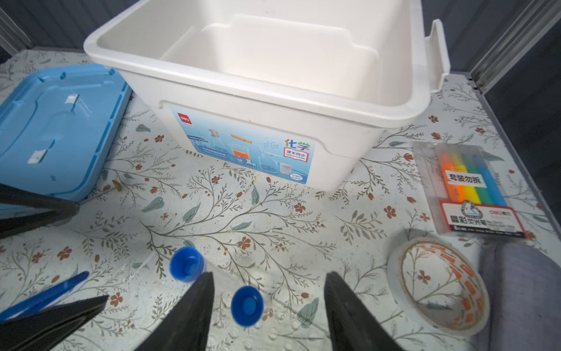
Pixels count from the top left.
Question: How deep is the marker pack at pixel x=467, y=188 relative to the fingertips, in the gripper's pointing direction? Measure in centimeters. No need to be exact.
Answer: 17

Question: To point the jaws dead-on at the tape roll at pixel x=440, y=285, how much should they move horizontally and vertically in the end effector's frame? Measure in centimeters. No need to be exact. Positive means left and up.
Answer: -20, -13

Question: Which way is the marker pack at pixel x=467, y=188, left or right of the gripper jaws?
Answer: right

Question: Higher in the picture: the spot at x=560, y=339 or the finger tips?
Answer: the finger tips

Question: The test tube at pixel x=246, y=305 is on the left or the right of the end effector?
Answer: left

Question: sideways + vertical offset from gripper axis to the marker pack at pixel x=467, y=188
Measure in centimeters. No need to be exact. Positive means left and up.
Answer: -28, -6

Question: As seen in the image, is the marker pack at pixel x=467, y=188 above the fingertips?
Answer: yes

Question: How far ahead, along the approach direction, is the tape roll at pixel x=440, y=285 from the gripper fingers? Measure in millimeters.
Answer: 87

